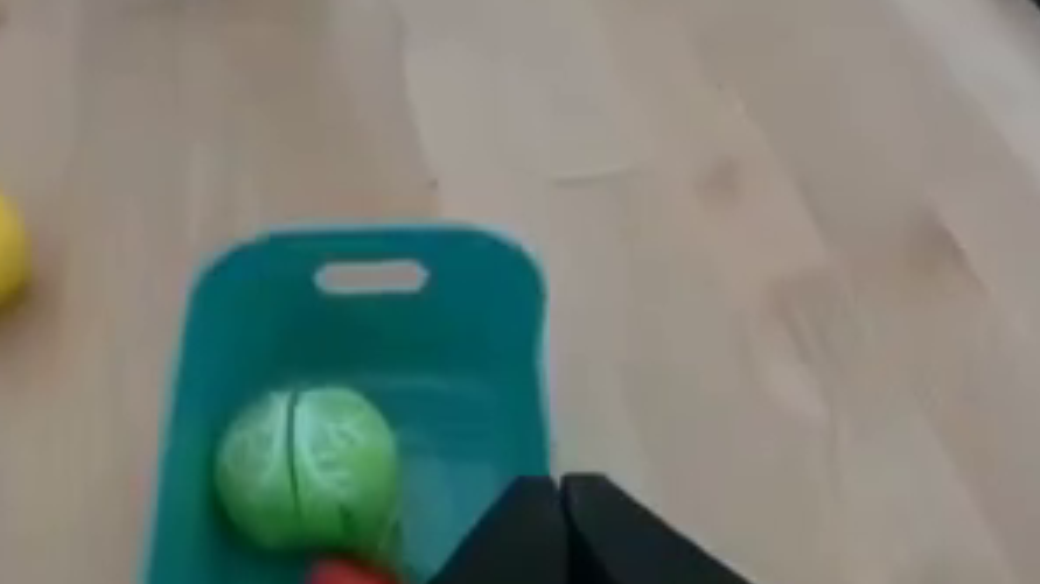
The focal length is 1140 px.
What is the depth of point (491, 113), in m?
0.471
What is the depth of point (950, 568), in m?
0.329
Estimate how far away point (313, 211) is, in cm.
43.3
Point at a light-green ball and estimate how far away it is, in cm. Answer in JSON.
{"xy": [306, 463], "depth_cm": 30.5}
